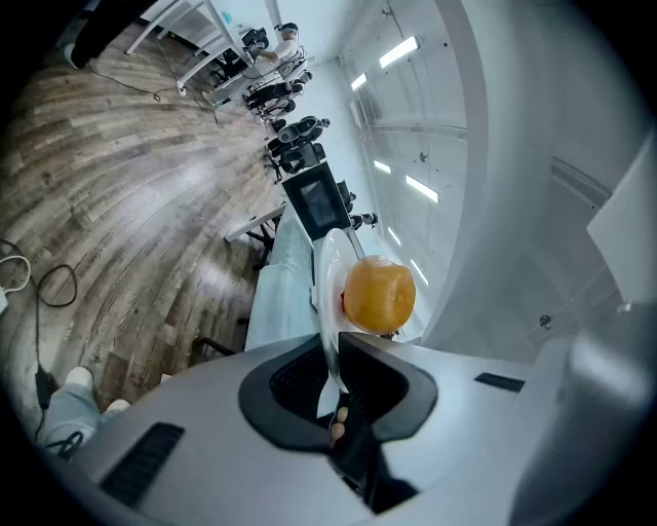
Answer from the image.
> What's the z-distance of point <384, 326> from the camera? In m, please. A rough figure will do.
Estimated at 0.11 m.
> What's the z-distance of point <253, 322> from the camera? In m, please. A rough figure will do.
Estimated at 0.38 m.
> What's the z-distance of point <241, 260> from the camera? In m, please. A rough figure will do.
Estimated at 1.31 m.
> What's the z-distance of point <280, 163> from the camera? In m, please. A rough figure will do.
Estimated at 2.68 m.
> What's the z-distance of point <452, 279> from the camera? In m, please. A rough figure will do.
Estimated at 1.86 m.
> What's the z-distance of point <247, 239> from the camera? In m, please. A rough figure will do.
Estimated at 1.49 m.
